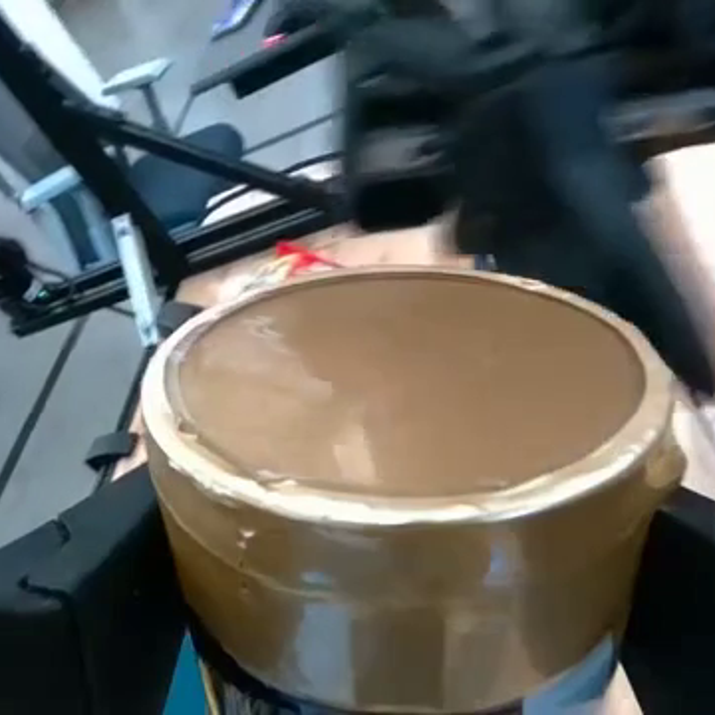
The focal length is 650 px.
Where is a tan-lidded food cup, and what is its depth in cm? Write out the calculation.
Location: (406, 467)
Opposite edges: (153, 490), (674, 490)
Apparent span = 674 - 153 = 521 px
Physical span ≈ 6.1 cm
Depth = focal length · physical span / apparent span = 650 · 6.1 / 521 = 7.6 cm
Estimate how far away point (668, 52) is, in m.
0.164
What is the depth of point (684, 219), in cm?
50.4
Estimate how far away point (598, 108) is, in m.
0.140
